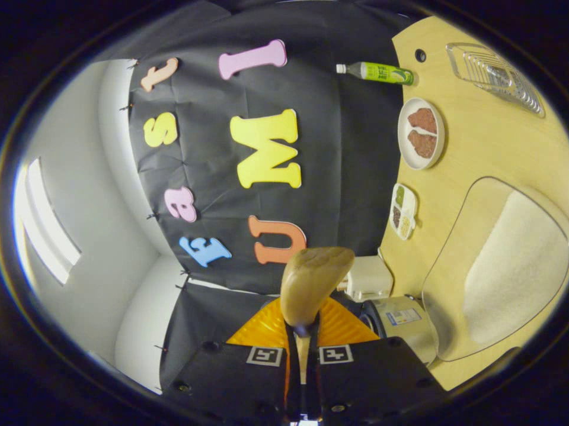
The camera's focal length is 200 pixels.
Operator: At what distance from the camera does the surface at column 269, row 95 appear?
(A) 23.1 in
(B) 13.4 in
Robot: (A) 23.1 in
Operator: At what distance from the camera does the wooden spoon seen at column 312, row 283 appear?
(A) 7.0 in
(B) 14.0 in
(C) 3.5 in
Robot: (C) 3.5 in
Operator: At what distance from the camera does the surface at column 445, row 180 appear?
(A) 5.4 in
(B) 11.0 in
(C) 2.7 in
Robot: (B) 11.0 in
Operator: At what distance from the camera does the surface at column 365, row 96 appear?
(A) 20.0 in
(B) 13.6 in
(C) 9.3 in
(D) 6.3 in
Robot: (A) 20.0 in
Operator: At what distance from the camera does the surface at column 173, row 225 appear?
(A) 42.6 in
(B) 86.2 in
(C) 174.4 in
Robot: (A) 42.6 in
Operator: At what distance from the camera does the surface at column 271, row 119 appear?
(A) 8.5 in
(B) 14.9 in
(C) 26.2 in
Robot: (C) 26.2 in
